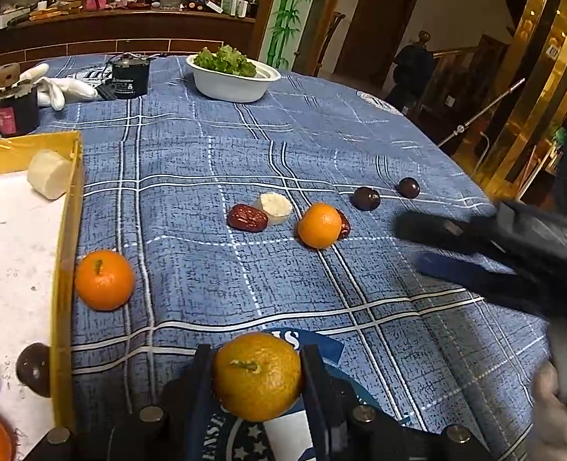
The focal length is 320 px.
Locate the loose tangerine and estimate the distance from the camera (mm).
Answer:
[104, 280], 154 mm

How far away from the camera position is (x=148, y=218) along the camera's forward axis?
0.230m

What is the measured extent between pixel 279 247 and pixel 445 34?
5.265 m

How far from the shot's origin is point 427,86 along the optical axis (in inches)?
111.02

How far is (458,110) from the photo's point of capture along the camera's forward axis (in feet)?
9.564

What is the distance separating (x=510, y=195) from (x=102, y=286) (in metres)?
2.554

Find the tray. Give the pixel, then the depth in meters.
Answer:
[67,213], 0.164 meters

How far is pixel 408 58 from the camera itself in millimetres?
2679

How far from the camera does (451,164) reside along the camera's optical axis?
1.807 feet

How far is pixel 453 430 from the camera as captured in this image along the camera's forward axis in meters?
0.060

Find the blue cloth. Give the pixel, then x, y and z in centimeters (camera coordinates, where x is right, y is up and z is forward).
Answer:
[208, 172], at (-7.1, 5.7, 29.5)

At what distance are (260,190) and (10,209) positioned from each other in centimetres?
23.0

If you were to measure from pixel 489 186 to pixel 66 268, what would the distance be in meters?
2.347

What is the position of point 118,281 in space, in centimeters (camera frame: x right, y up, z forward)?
(-9.3, -2.7, 16.0)

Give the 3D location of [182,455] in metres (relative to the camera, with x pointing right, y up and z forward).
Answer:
(-0.023, -0.052, 0.057)

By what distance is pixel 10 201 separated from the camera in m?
0.197

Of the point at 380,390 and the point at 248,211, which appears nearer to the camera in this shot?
the point at 380,390

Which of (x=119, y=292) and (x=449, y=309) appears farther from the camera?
(x=449, y=309)

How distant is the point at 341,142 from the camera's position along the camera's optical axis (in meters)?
0.447
